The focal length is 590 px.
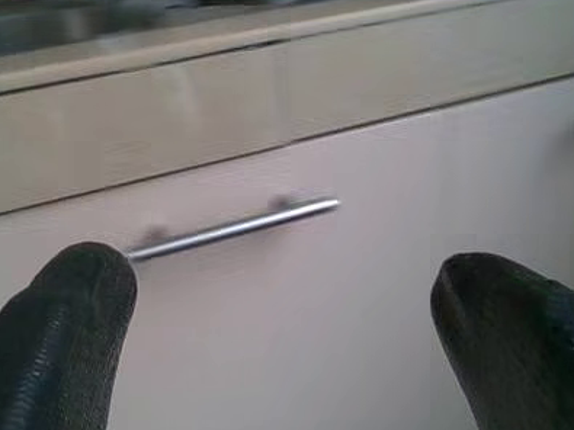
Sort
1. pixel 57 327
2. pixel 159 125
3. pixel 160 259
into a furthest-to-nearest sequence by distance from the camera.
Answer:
pixel 160 259
pixel 159 125
pixel 57 327

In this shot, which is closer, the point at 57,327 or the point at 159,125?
the point at 57,327

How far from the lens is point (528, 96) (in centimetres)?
48.4

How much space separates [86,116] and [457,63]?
268mm

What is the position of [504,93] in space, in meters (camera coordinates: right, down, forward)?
(0.172, -0.096, 0.475)

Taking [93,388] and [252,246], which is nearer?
[93,388]

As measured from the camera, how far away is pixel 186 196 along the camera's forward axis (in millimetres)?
390

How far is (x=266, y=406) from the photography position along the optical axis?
51.7 centimetres

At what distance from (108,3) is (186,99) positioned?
46.2 cm

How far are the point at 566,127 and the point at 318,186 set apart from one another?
0.785 feet

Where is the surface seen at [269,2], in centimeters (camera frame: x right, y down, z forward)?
(-2.7, -31.0, 85.1)

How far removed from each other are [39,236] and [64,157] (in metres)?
0.06

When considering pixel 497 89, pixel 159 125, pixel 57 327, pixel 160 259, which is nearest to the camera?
pixel 57 327

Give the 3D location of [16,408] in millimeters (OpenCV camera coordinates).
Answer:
(-27, 20, 58)

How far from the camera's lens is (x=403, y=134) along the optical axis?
446 millimetres

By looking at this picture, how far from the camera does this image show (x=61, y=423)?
0.06m

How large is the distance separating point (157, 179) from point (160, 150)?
0.068 feet

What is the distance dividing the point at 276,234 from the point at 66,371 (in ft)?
1.21

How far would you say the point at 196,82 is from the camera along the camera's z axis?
14.02 inches

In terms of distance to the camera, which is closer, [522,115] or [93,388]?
[93,388]

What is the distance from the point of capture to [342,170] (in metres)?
0.44

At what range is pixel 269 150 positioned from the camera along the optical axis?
403mm

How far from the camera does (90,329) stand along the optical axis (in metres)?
0.08
